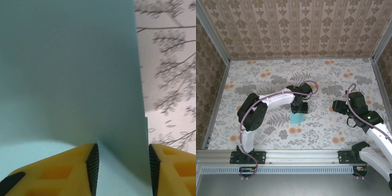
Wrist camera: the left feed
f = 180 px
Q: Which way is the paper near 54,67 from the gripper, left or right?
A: Left.
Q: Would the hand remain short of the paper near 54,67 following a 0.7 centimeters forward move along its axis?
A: Yes.
